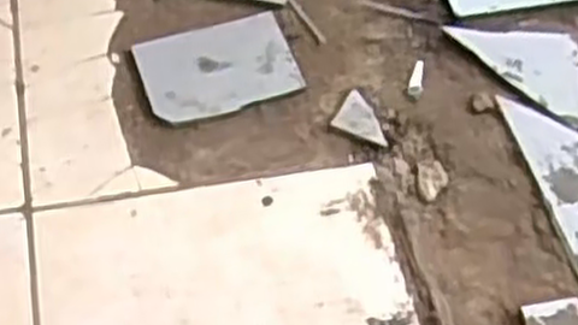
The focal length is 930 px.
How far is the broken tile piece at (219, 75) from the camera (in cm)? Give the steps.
Opposite edges: (143, 89), (291, 51)
Real span ≈ 18.8 cm
Span in the image = √((291 - 143)² + (89 - 51)²) = 153 px
Depth = focal length · real span / span in the image = 930 · 18.8 / 153 = 114.3 cm
